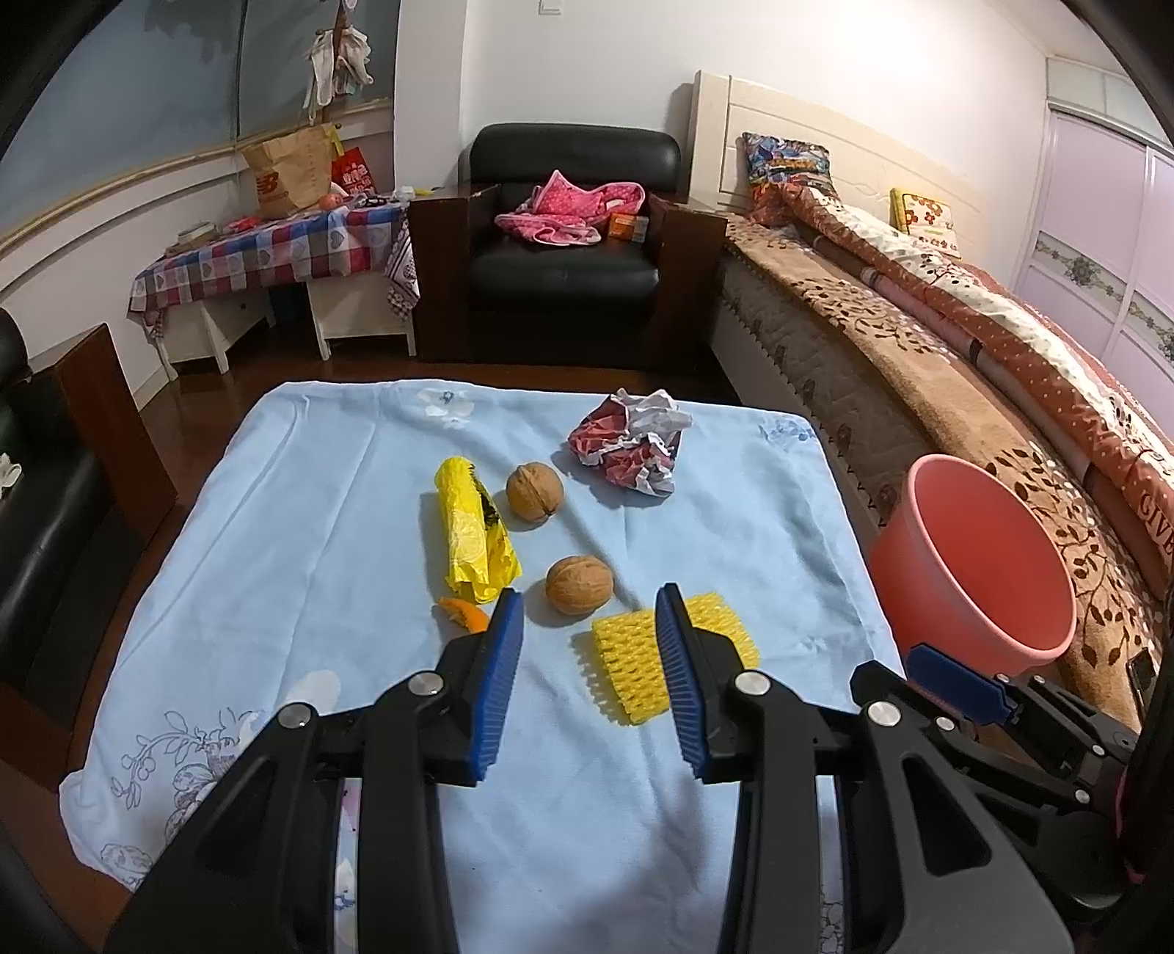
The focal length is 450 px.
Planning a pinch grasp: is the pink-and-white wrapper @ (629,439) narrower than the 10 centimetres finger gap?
Yes
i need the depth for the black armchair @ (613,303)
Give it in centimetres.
It's 121.5 centimetres away.
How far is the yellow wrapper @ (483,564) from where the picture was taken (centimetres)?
The yellow wrapper @ (483,564) sits about 23.9 centimetres away.
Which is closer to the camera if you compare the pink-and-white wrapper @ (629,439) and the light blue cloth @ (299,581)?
The light blue cloth.
